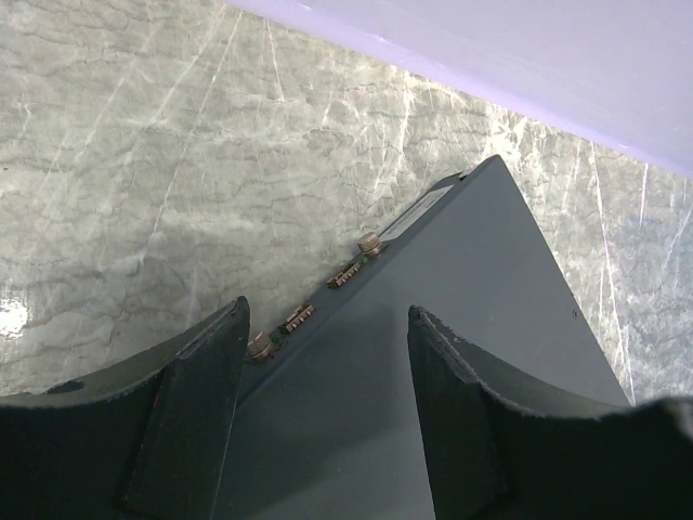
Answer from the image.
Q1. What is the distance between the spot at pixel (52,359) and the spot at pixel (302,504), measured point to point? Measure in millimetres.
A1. I get 100 millimetres.

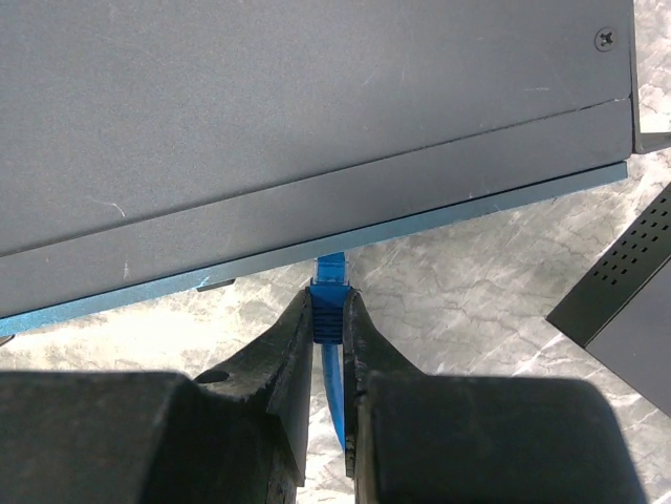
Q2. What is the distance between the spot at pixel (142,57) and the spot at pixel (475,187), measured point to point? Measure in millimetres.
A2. I get 84 millimetres.

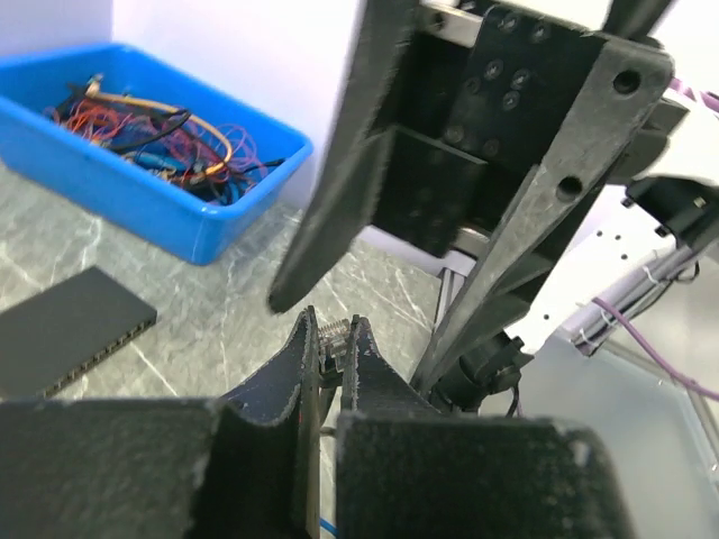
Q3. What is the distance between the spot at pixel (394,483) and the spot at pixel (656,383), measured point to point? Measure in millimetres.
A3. I get 1018 millimetres.

